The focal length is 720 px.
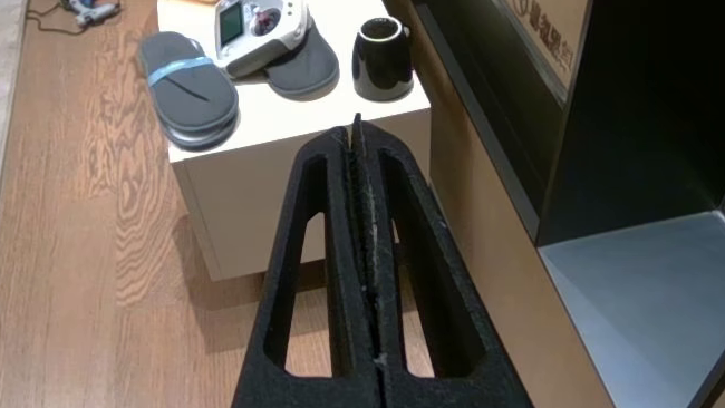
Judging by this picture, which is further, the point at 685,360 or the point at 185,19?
the point at 185,19

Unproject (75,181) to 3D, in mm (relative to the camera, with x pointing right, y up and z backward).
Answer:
(-625, 52, -1496)

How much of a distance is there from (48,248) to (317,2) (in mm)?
723

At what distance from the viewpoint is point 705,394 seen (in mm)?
618

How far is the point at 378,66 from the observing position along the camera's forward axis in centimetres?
100.4

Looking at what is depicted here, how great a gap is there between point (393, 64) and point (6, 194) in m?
0.95

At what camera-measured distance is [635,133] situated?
80.5 centimetres

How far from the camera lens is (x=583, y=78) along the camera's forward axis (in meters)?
0.72

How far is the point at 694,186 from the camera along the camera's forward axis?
900mm

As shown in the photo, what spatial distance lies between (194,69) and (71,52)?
0.95m

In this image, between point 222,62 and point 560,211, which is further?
point 222,62

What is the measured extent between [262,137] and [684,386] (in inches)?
23.06

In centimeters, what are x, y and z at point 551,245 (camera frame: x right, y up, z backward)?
(22.2, -4.8, -89.4)

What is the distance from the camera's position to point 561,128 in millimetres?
771

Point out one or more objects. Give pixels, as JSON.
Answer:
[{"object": "white cabinet", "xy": [291, 144]}]

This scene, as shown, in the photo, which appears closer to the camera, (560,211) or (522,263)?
(560,211)

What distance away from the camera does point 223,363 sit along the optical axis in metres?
1.21

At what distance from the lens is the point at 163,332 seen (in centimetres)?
125.1
